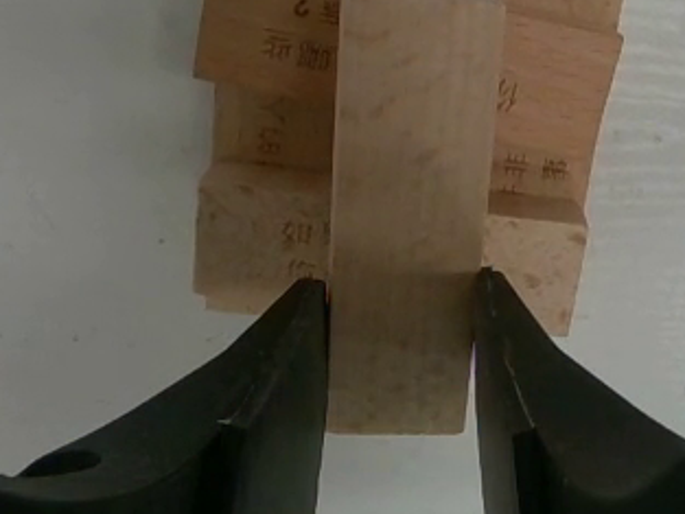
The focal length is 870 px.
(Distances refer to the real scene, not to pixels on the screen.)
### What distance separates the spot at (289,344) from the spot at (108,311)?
0.109 m

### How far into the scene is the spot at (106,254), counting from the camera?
0.203 m

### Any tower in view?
yes

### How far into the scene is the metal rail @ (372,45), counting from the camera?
not in this picture

